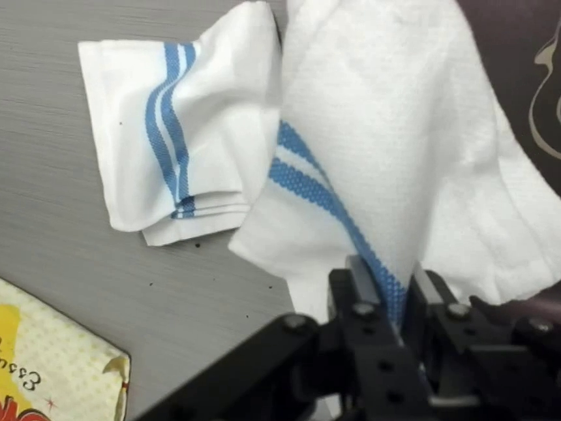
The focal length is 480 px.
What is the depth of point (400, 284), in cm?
15.2
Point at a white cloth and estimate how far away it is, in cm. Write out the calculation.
Pixel: (183, 98)
Edge pixels: (177, 44), (212, 232)
Apparent span = √((212 − 177)² + (232 − 44)²) = 191 px
Actual span ≈ 14.4 cm
Distance = focal length × actual span ÷ apparent span = 480 × 14.4 ÷ 191 = 36.2 cm
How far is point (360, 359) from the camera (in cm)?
10.1
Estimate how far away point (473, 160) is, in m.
0.162
